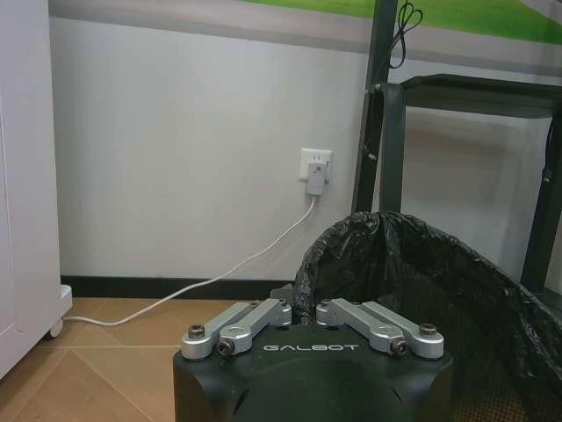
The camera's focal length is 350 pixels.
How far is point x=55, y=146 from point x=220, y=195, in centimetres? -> Somewhere around 40.9 centimetres.
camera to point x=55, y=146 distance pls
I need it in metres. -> It's roughly 0.824 metres from the lens.
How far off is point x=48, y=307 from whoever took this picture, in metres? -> I'd estimate 0.644 metres.
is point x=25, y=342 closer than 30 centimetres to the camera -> nope
